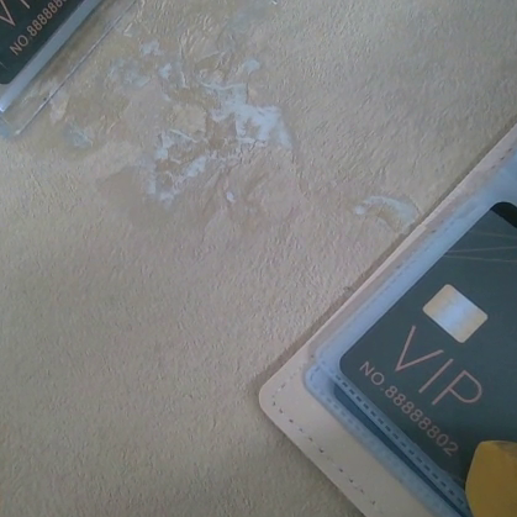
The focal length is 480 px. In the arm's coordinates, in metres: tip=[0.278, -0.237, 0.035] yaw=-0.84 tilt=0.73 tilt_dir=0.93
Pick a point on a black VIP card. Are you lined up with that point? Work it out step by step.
Black VIP card: at (500, 348)
Where the gripper would land if lowered straight down: (240, 460)
Offset right in the image ≈ 0.057 m
Offset up in the image ≈ 0.024 m
Image right, in the arm's axes = (cos(yaw), sin(yaw)) = (cos(-0.84), sin(-0.84)) = (0.667, -0.745)
Image up, in the arm's axes = (-sin(yaw), cos(yaw)) = (0.745, 0.667)
Move = offset right * image right + offset up * image up = 0.057 * (0.667, -0.745) + 0.024 * (0.745, 0.667) = (0.056, -0.026) m
Target = tip + move = (0.278, -0.237) + (0.056, -0.026) = (0.334, -0.263) m
Distance to move = sqrt(0.056^2 + (-0.026)^2) = 0.062 m
Lined up (within 0.02 m)? 0.062 >= 0.02, so no
